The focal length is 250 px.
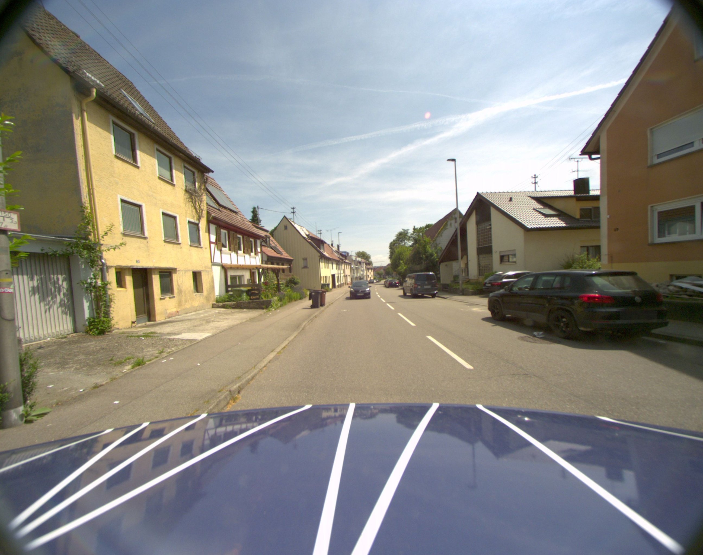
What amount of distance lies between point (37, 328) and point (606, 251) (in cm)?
1898

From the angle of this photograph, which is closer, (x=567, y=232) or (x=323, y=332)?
(x=323, y=332)

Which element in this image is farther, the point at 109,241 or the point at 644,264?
the point at 644,264

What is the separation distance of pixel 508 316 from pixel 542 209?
1522 centimetres

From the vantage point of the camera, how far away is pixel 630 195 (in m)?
9.59

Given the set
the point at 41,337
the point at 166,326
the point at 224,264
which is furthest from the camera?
the point at 224,264

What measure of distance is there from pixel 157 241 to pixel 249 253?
7.86 metres

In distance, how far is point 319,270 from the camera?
2945cm

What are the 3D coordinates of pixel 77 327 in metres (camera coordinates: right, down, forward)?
(-7.24, 1.23, 6.48)

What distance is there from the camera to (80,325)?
6605 mm

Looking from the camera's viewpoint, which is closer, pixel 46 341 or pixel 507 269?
pixel 46 341

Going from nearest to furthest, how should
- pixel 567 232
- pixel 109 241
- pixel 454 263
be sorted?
pixel 109 241 < pixel 567 232 < pixel 454 263

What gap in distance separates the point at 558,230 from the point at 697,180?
882 centimetres

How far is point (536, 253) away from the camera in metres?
16.8

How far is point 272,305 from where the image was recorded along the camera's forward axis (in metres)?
12.3

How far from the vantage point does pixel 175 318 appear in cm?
994

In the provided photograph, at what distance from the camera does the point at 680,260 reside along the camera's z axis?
27.3 ft

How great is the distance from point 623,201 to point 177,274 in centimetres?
1821

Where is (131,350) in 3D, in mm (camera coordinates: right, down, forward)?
(-5069, 1613, 5659)

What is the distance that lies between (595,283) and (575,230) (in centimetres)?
1568

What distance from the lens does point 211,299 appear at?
492 inches

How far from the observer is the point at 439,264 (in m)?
29.4

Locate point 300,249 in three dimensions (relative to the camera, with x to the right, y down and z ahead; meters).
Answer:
(-6.23, -3.65, 29.55)
